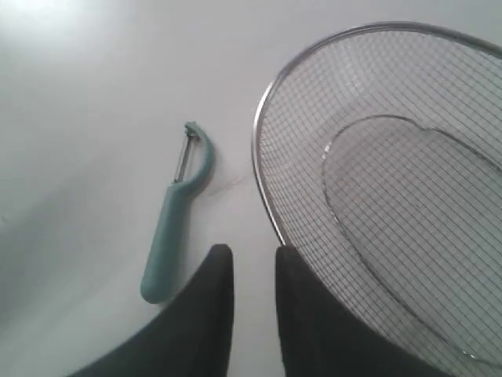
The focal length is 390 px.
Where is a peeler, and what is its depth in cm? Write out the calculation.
Pixel: (158, 282)
Edge pixels: (154, 303), (202, 131)
Size in the image = √((202 − 154)² + (303 − 131)²) = 179 px
Actual size ≈ 15.6 cm
Distance from the camera = focal length × actual size ÷ size in the image = 390 × 15.6 ÷ 179 = 34.0 cm
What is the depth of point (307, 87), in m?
0.342
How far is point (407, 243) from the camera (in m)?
0.297
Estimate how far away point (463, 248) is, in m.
0.288
